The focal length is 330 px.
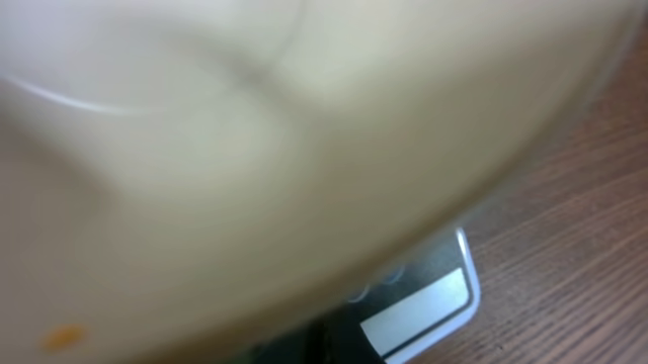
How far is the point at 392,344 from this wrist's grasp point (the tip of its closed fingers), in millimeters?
40

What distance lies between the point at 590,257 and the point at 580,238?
0.038 ft

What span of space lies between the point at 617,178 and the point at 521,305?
0.10m

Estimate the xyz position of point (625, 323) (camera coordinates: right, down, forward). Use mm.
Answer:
(157, 73, 170)

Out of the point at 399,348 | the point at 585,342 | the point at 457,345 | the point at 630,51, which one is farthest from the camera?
the point at 630,51

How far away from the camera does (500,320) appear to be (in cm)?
14.8

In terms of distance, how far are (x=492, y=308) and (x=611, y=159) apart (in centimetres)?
11.4

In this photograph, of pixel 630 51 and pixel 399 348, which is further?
pixel 630 51

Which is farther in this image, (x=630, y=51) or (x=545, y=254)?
(x=630, y=51)

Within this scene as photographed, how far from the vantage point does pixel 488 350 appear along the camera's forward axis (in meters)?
0.14

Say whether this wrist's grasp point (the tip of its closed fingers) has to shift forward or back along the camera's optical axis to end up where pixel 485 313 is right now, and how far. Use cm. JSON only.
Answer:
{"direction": "forward", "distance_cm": 5.1}

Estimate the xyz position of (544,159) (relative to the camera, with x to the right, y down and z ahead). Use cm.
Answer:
(11.2, -1.2, 16.7)

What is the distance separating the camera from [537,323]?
154 mm

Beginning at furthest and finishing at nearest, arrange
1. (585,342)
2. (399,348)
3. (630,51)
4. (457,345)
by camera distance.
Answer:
1. (630,51)
2. (585,342)
3. (457,345)
4. (399,348)

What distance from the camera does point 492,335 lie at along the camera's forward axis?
0.479 feet

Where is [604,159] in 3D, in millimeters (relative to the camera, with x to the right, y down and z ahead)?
(155, -13, 180)

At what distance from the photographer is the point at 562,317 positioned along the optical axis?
15.9cm

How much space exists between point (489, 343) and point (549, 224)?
66 millimetres

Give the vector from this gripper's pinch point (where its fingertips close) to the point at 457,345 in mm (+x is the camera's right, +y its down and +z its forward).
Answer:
(58, 36, 45)

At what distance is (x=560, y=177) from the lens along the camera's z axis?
0.17 meters

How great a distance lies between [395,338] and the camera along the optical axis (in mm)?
116

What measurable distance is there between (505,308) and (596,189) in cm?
8.7

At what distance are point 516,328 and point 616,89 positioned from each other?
151 millimetres

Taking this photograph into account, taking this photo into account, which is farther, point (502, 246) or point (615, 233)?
point (615, 233)

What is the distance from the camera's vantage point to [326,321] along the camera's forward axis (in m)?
0.07

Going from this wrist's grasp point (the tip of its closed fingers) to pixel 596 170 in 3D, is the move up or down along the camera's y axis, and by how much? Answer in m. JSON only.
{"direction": "up", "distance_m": 0.041}

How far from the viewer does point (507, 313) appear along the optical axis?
150 mm
